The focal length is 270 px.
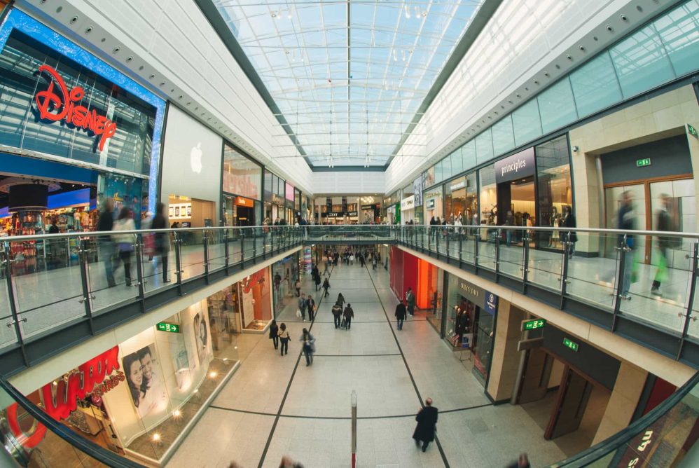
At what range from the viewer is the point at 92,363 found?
4480mm

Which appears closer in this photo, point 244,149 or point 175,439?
point 175,439

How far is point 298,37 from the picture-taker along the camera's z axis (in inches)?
544

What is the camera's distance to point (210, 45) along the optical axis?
11758 millimetres

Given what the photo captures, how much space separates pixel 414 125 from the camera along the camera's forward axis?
23.0m

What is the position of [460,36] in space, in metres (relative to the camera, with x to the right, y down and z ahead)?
(5.32, -9.48, 13.03)

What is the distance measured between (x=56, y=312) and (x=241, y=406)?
18.9ft

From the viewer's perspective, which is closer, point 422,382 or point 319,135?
point 422,382

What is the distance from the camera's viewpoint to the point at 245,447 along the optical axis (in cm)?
605

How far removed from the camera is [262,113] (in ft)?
59.5

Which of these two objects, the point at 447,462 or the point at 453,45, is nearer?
the point at 447,462

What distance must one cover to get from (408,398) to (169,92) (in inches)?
511

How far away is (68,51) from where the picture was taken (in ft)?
22.6

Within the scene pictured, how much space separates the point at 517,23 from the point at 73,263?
14.2 m

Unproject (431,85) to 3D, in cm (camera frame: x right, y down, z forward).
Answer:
(527, -962, 1758)

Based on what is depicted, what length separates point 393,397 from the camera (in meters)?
7.68

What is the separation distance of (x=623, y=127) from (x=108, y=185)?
48.7 ft

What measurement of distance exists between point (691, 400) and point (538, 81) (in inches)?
430

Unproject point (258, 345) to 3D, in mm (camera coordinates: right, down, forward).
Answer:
(-3715, 4547, 11141)

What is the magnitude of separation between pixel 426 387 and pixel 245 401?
5258mm

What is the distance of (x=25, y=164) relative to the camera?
706 cm

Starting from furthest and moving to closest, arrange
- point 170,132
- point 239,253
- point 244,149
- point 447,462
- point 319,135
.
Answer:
point 319,135, point 244,149, point 170,132, point 239,253, point 447,462

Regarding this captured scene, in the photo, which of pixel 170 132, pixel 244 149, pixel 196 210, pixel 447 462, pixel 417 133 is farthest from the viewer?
pixel 417 133
